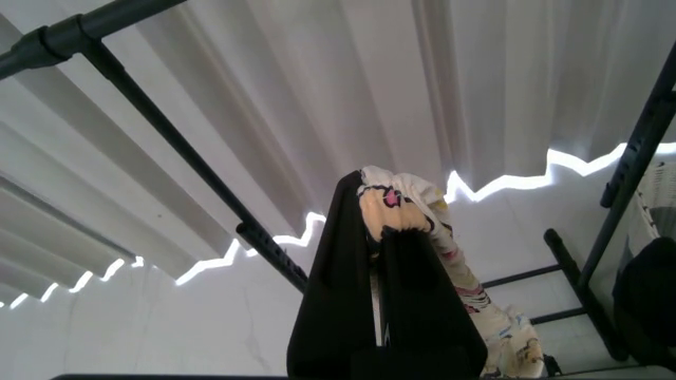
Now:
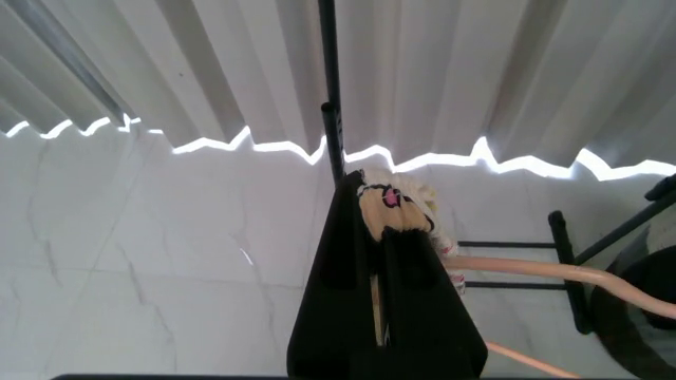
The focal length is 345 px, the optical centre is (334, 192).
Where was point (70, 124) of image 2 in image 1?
[90, 274]
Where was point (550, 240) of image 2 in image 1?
[553, 261]
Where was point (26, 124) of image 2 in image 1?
[56, 285]
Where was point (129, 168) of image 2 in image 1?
[142, 302]
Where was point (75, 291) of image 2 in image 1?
out of view
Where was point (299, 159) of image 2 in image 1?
[291, 247]
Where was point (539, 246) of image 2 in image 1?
[543, 271]
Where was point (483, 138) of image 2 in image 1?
[453, 173]
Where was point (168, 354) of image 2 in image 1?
out of view
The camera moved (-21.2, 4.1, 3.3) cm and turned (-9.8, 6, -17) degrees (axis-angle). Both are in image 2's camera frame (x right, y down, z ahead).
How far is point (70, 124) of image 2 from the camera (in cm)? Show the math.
Match in image 1: (90, 274)
Lens distortion: small
With the camera's turn undone = (90, 274) rotated by (9.8, -6, 17) degrees = (28, 133)
Disparity in x = 28 - 70 = -42 px
Pixels from centre = 28 - 334 = -306 px
Depth = (focal length * move right - pixels from centre * move ahead) / disparity = (345 * (-21.2) - (-306) * 3.3) / (-42) = (-7314 - (-1009.8)) / (-42) = -6304.2 / (-42) = 150.1 cm
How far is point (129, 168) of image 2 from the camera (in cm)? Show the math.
Match in image 1: (142, 302)
Lens distortion: small
With the camera's turn undone = (142, 302) rotated by (9.8, -6, 17) degrees = (81, 178)
Disparity in x = 81 - 129 = -48 px
Pixels from centre = 81 - 334 = -253 px
Depth = (focal length * move right - pixels from centre * move ahead) / disparity = (345 * (-21.2) - (-253) * 3.3) / (-48) = (-7314 - (-834.9)) / (-48) = -6479.1 / (-48) = 135.0 cm
